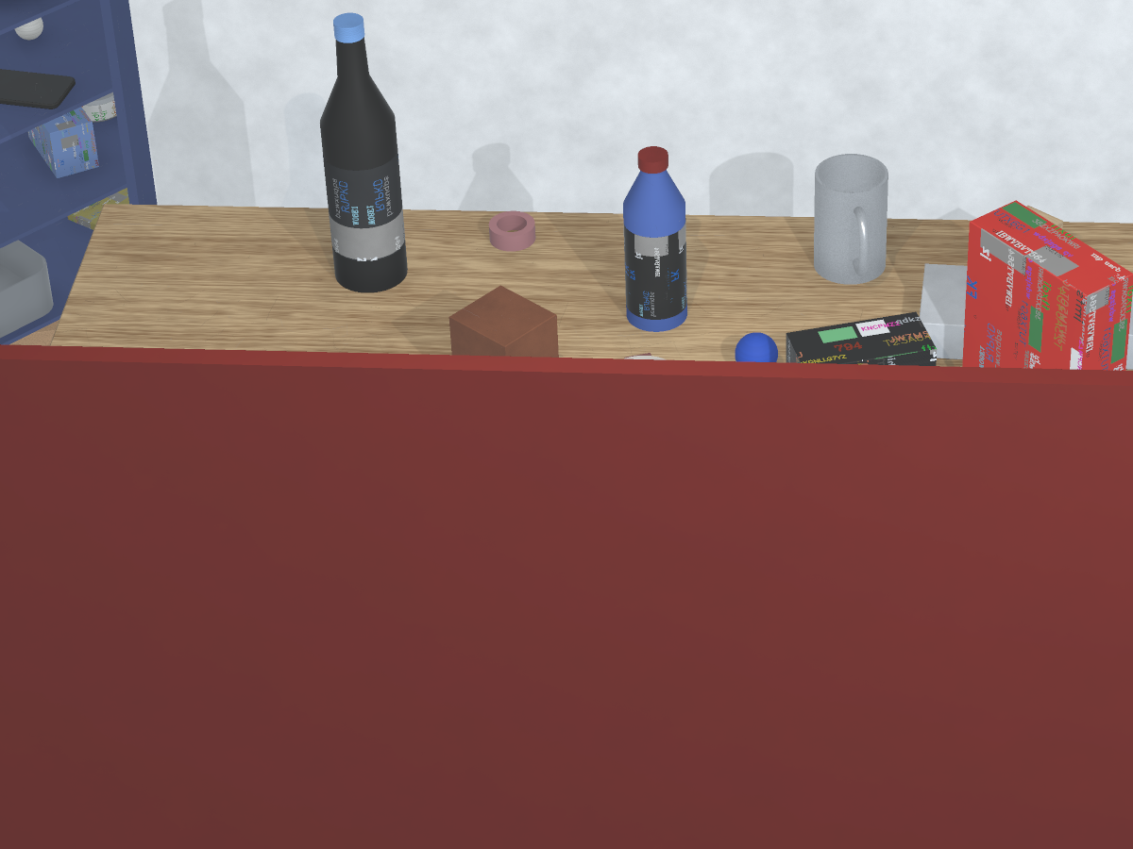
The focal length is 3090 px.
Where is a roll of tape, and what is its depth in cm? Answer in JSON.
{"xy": [512, 238], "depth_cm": 324.0}
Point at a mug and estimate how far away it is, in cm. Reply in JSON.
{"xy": [850, 218], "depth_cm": 312.9}
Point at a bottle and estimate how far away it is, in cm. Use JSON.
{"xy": [654, 246], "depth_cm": 306.2}
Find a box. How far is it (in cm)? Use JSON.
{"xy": [1041, 297], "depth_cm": 285.5}
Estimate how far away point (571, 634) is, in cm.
262.0
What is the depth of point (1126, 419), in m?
2.431
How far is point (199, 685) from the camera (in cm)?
269.5
